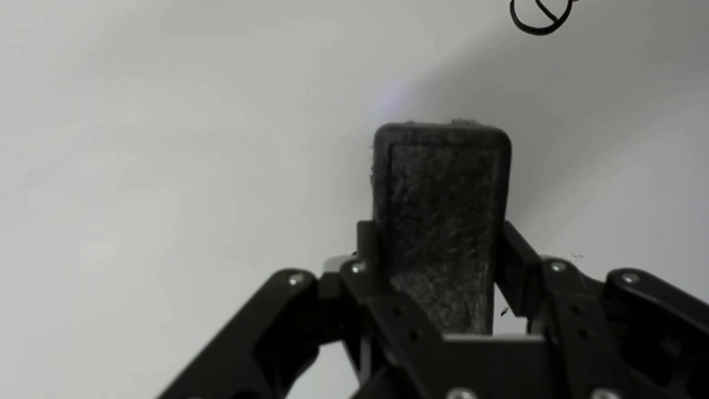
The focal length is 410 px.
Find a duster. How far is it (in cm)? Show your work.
Pixel: (442, 211)
Edge pixels: (373, 220), (499, 231)
Apparent span = sqrt((499 - 373)**2 + (231 - 220)**2) = 126 px
Real span ~ 4.6 cm
Depth = focal length * real span / apparent span = 410 * 4.6 / 126 = 15.0 cm
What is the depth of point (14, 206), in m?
0.24
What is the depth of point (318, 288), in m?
0.12
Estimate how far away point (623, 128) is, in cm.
25.4
